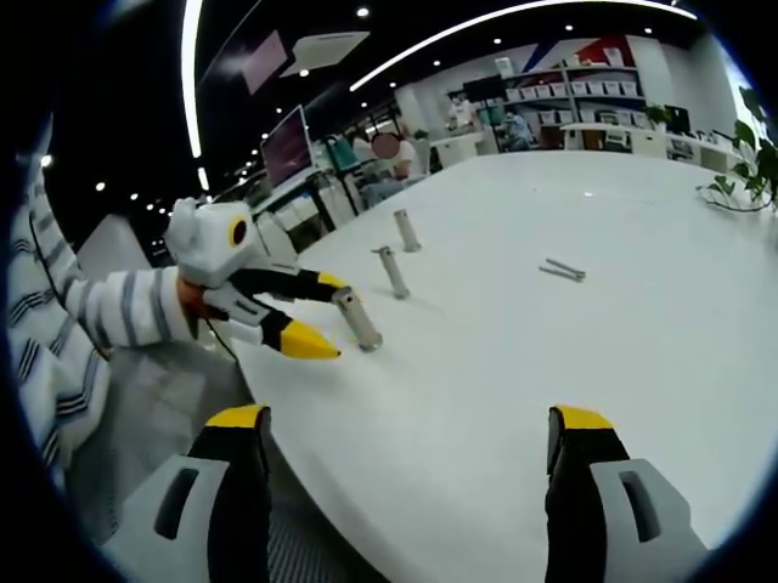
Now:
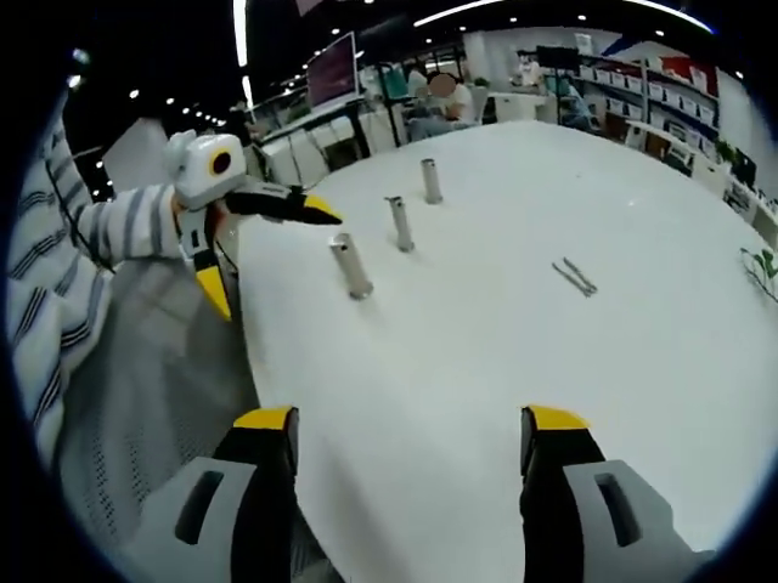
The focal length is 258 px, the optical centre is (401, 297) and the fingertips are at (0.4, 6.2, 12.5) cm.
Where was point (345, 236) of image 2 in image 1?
[348, 288]
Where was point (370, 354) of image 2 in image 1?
[397, 395]
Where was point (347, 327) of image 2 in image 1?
[366, 378]
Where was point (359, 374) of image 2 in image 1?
[392, 417]
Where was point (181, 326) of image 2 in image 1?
[186, 417]
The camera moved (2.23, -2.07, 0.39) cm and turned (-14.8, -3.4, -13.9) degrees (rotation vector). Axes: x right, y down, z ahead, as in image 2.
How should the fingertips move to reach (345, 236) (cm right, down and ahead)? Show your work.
In image 1: (348, 288)
Lens distortion: small
Corrected for the turn = (348, 288) rotated by (14.8, 3.4, 13.9) degrees = (374, 209)
Parallax in x = 374 − 345 = 29 px
Pixels from centre = 374 − 401 = -27 px
Depth = (focal length × move right − pixels from centre × move ahead) / parallax = (258 × 2.23 − (-27) × 0.39) / 29 = (575.34 − (-10.53)) / 29 = 585.87 / 29 = 20.2 cm
Right of the camera ≈ -4.5 cm
Down from the camera ≈ -4.9 cm
Offset = (right, down, depth) − fingertips = (-4.5, -4.9, 20.2) − (0.4, 6.2, 12.5) = (-4.9, -11.1, 7.7) cm
Would closing now pinch that exact spot? no
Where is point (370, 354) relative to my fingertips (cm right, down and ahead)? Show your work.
In image 1: (397, 395)
Lens distortion: too large to triangulate
Depth by eye ≈ 19.9 cm
Right of the camera ≈ -2.5 cm
Down from the camera ≈ 4.5 cm
Offset = (right, down, depth) − fingertips = (-2.5, 4.5, 19.9) − (0.4, 6.2, 12.5) = (-2.9, -1.7, 7.4) cm
Would closing now pinch that exact spot? no
